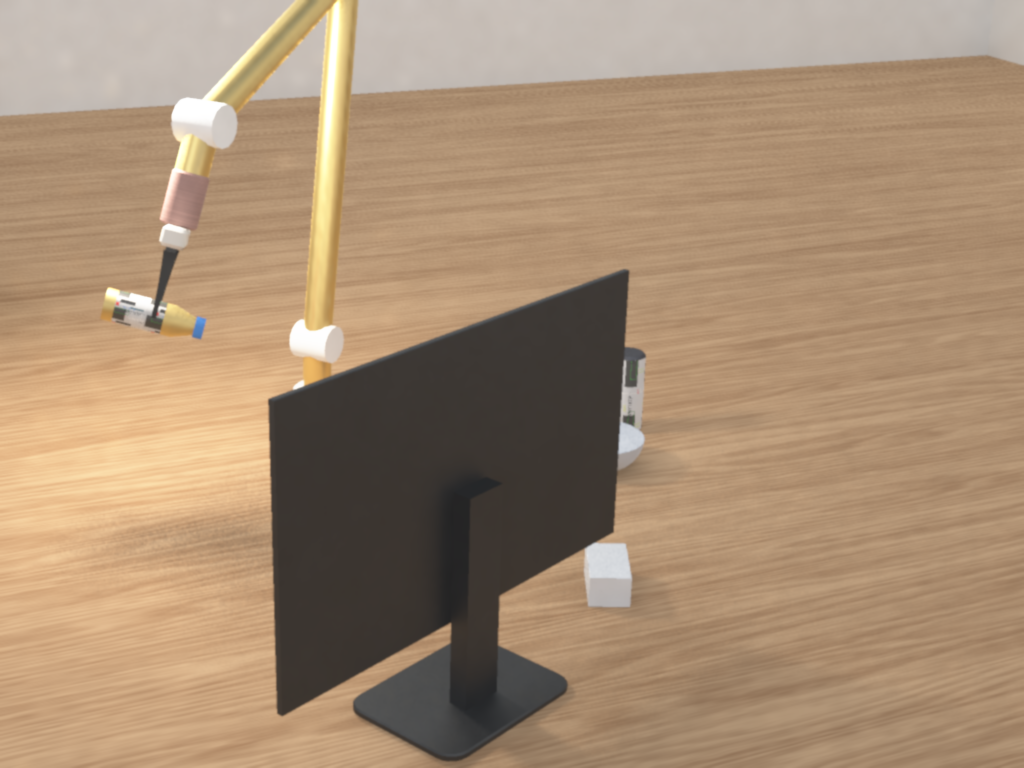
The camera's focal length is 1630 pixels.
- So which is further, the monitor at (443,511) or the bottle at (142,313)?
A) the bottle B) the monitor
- A
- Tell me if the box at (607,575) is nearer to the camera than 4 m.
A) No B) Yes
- B
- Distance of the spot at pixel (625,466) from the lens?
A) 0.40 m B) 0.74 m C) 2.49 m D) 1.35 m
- C
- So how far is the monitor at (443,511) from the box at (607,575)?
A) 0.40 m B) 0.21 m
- A
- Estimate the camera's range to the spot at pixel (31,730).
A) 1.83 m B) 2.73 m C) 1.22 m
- A
